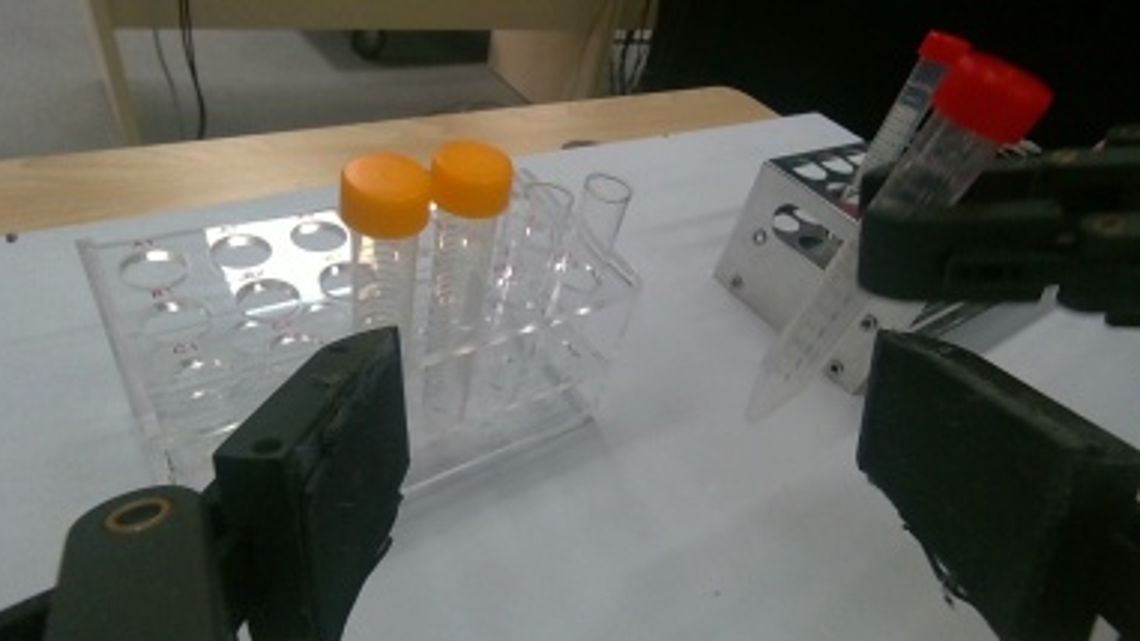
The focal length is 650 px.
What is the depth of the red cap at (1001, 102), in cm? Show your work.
Physical span ≈ 2.0 cm
Opposite edges: (947, 75), (1035, 120)
Span in pixels = sqrt((1035 - 947)^2 + (120 - 75)^2) = 99 px
Distance from the camera = focal length * physical span / span in pixels = 650 * 2.0 / 99 = 13.1 cm
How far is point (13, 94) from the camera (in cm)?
158.5
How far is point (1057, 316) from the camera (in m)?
0.421
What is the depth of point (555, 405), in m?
0.264
